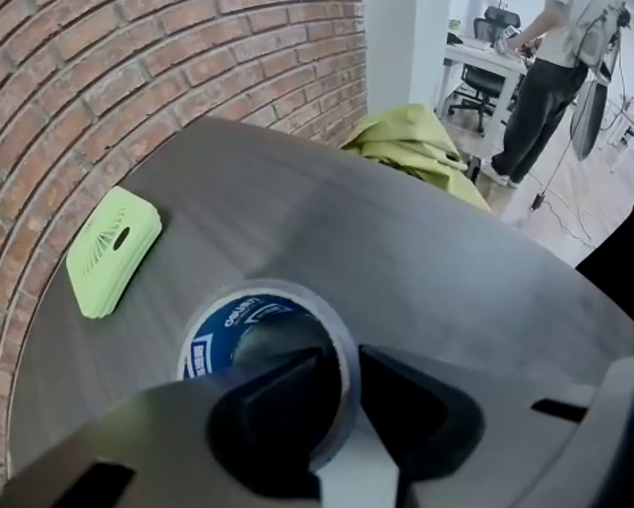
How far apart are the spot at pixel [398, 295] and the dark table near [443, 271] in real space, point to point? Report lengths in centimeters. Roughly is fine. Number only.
4

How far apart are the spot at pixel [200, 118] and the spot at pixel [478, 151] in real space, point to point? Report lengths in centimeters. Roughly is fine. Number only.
192

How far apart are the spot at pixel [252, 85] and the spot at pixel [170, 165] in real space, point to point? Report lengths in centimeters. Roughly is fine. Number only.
30

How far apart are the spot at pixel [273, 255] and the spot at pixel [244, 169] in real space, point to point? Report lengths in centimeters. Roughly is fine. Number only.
13

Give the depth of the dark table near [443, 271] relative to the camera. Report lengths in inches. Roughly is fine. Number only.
5

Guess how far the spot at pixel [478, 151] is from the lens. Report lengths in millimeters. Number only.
1260

